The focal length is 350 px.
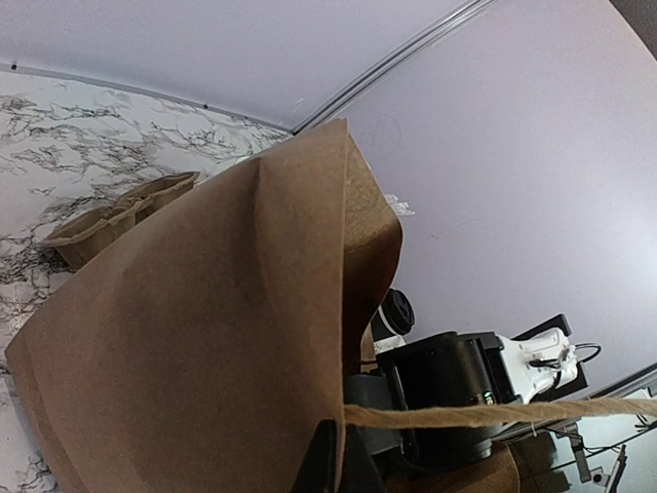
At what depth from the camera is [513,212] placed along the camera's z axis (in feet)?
2.403

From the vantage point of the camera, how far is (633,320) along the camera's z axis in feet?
1.961

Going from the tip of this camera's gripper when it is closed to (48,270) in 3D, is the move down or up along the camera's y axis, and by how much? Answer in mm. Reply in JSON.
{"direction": "up", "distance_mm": 35}

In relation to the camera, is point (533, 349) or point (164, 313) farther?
point (533, 349)

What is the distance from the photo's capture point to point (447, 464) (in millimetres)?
173

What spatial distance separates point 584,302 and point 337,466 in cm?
83.4

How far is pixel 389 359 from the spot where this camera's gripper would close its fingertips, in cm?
12.3

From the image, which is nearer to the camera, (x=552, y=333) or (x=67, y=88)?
(x=552, y=333)

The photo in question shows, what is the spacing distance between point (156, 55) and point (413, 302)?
793 mm

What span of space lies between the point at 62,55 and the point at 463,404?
0.654m

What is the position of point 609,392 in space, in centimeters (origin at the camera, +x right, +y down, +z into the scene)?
(67.6, 34.3, 62.1)

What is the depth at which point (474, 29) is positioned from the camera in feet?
2.352

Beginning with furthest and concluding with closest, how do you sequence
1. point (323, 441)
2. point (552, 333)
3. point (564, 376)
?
point (552, 333) → point (564, 376) → point (323, 441)

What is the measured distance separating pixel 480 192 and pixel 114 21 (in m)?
0.813

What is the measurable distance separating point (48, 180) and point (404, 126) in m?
0.780

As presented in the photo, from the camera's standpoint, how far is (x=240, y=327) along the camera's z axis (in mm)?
104

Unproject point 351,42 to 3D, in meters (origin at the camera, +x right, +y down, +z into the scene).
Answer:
(0.039, -0.486, 0.701)

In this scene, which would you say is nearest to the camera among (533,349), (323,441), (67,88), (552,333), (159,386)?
(323,441)

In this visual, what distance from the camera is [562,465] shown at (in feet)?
6.760

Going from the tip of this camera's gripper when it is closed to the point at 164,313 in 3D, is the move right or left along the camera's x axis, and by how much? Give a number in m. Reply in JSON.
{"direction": "left", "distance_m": 0.060}

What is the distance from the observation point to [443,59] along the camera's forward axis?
76.7cm

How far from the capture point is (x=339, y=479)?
0.210ft

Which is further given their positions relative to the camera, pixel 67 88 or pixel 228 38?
pixel 228 38

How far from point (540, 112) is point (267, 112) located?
0.670 meters

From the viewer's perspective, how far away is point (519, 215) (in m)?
0.725

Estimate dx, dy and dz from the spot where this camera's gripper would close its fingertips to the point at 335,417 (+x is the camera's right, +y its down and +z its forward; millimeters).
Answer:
(-1, -10, -9)

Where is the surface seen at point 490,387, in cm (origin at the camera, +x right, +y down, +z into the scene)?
(9.7, 8.3, 19.0)
